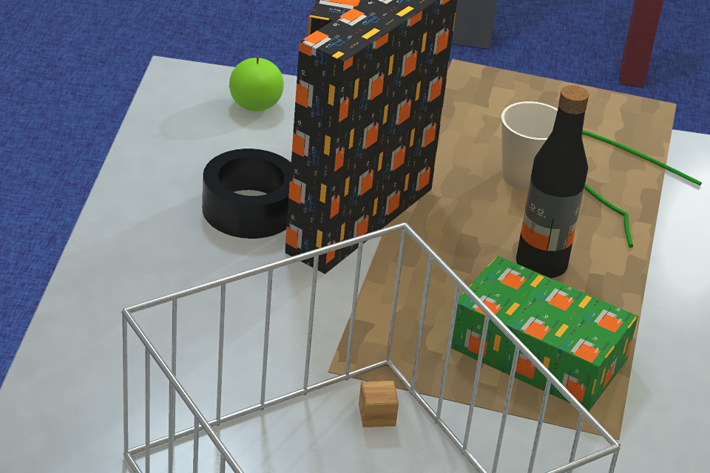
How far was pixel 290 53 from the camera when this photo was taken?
3771 millimetres

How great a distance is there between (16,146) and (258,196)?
169.1cm

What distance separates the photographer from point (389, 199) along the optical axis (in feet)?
6.059

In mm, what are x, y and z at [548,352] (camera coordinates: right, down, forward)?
(198, 119, 1638)

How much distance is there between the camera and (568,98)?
1689 millimetres

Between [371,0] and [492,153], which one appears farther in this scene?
[492,153]

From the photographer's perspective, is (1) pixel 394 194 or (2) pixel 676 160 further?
(2) pixel 676 160

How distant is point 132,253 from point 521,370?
0.457 metres

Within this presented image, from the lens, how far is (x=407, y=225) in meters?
1.563

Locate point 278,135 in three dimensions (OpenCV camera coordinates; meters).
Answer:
(-0.096, -0.126, 2.001)

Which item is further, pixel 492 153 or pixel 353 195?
pixel 492 153

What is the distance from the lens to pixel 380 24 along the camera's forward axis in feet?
5.519

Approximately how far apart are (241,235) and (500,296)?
12.76 inches

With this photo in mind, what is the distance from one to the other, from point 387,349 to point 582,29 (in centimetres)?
244.7

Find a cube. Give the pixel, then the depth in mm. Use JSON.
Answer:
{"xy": [378, 403], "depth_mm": 1587}

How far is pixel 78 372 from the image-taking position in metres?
1.637

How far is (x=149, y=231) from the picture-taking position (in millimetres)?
1828

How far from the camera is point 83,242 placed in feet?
5.914
